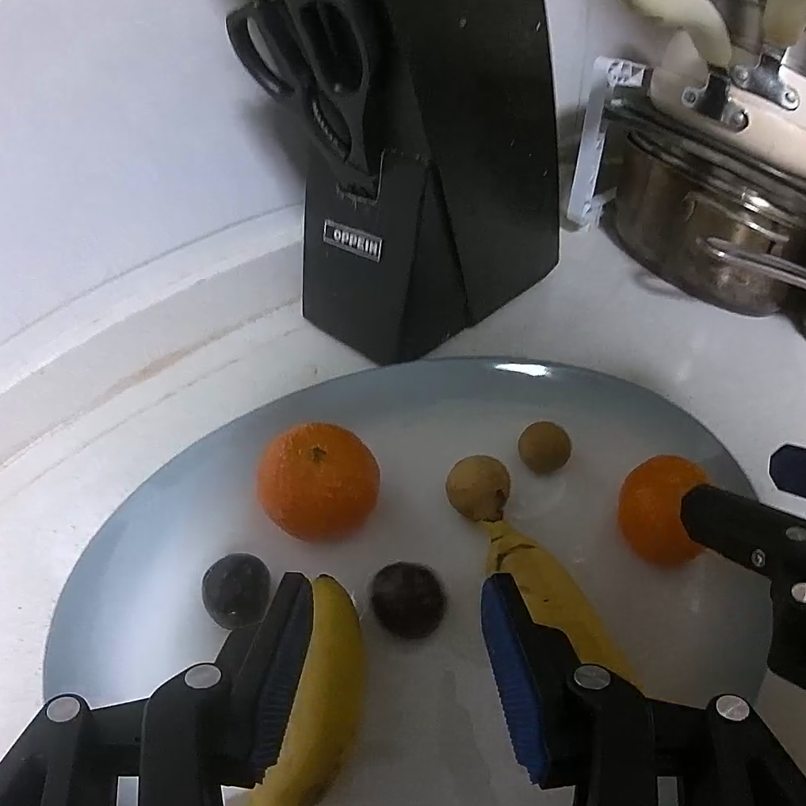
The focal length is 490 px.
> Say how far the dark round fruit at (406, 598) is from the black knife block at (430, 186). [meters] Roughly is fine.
0.17 meters
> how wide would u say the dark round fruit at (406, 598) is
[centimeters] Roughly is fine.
3 centimeters, roughly.
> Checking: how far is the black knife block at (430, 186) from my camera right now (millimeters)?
Looks like 186 millimeters.
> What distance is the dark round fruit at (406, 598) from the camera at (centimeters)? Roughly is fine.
It's 16 centimeters away.
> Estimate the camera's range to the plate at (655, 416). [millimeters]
Maybe 217 millimeters.
